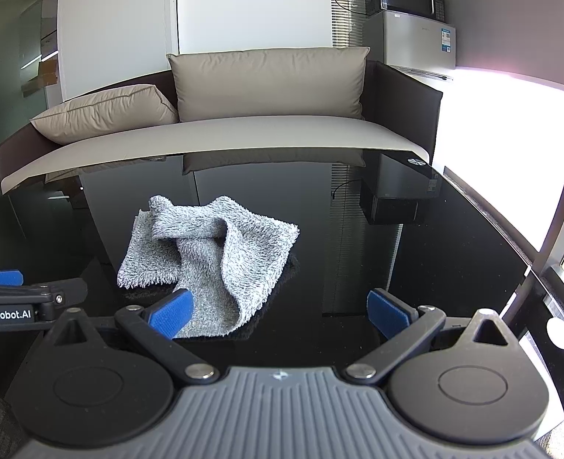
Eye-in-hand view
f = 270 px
Input: What is the distance between the camera and pixel (x=88, y=295)? Reply in plain English.
Output: Roughly 0.214 m.
Input: What is the distance between the camera and pixel (x=171, y=75)? Reply in plain English.
Output: Roughly 1.215 m.
Input: What is the distance between the camera and pixel (x=298, y=39)? Reply in plain English.
Output: Roughly 1.240 m.
Input: What is the distance between the camera and pixel (x=355, y=268)? Reply in plain English.
Output: Roughly 0.244 m.
Input: What is the distance between the camera and pixel (x=487, y=94)? Reply in plain English.
Output: Roughly 0.927 m.
